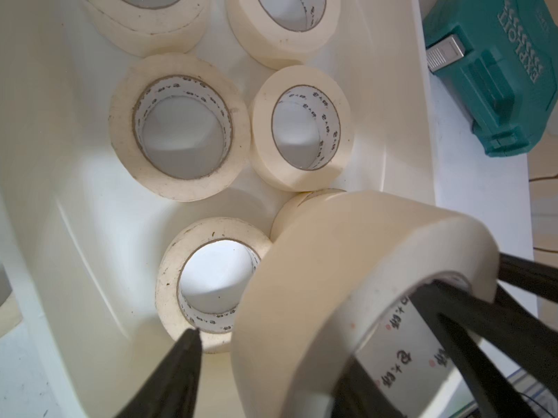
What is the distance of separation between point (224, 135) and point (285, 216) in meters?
0.098

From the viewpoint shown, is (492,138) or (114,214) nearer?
(114,214)

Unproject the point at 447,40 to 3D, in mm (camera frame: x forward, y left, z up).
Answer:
(316, -213, 201)

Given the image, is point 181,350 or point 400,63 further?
point 400,63

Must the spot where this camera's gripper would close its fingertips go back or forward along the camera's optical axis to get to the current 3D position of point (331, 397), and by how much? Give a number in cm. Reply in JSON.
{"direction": "back", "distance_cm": 2.5}

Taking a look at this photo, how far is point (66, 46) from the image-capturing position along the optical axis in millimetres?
182

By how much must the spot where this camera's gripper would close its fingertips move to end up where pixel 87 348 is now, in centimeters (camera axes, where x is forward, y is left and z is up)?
(4.4, 11.5, -3.3)

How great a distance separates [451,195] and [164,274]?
41.3 centimetres

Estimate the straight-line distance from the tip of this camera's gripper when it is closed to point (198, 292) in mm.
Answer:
157

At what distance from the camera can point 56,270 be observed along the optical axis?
0.130m

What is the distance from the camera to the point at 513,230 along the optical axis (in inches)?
17.75

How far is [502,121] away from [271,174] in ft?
1.195

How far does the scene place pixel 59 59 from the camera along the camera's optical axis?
0.180 metres

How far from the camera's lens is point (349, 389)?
6.6cm

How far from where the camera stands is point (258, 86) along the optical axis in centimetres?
25.1

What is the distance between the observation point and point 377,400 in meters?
0.063

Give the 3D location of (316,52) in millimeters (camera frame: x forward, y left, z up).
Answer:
(244, -37, 151)

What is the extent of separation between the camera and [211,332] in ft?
0.661

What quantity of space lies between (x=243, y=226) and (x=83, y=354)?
0.136 meters

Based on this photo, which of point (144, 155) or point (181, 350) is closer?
point (181, 350)

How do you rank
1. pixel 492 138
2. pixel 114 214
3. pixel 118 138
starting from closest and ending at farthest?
pixel 118 138, pixel 114 214, pixel 492 138

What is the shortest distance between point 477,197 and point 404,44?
0.292 metres

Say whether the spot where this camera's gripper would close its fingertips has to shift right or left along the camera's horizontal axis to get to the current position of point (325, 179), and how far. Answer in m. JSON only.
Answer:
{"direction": "right", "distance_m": 0.055}

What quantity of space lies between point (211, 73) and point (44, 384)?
28.7 centimetres

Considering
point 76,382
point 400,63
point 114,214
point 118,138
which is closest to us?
point 76,382

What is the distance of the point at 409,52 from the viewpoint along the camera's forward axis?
9.33 inches

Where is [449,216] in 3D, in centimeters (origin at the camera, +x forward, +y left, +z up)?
(8.9, -6.0, -0.2)
